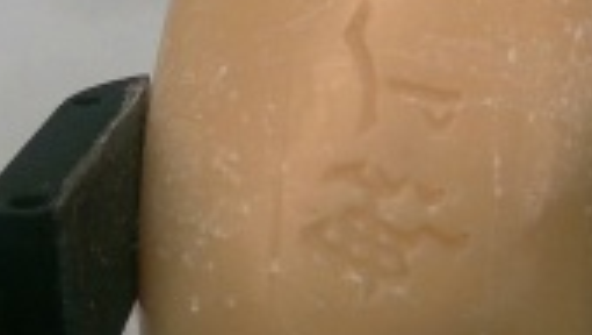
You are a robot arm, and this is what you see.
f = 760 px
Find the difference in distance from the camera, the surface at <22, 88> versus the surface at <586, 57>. 133 mm
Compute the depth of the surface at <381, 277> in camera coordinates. 77 mm
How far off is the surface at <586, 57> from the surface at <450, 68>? 18 mm
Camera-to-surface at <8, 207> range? 72 mm
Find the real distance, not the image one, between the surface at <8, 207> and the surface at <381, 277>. 37 mm
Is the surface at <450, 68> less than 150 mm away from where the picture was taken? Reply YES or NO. YES
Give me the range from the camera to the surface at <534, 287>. 79 mm
